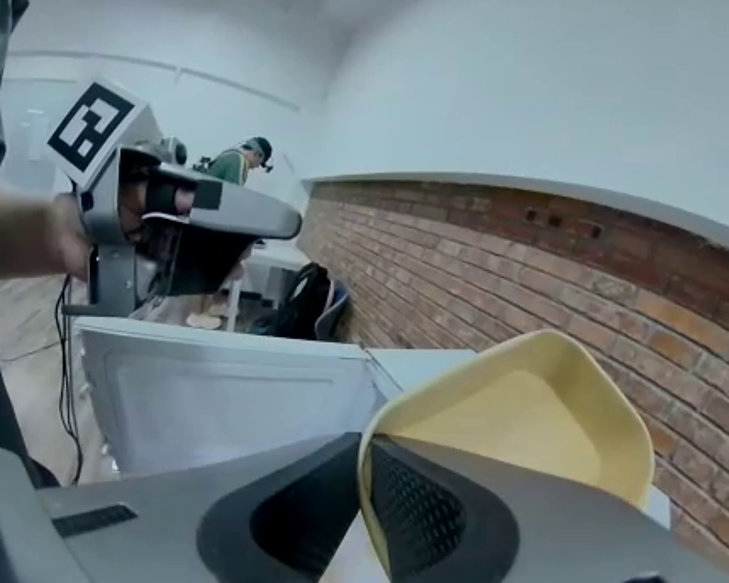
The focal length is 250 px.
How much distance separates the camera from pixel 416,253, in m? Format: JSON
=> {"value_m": 1.056}
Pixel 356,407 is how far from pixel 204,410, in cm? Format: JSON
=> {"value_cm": 21.3}
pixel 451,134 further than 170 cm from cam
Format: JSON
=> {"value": false}
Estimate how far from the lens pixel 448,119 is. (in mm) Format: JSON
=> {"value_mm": 803}
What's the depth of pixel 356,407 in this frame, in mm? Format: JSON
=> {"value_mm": 366}
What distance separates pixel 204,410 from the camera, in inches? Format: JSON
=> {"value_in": 10.8}
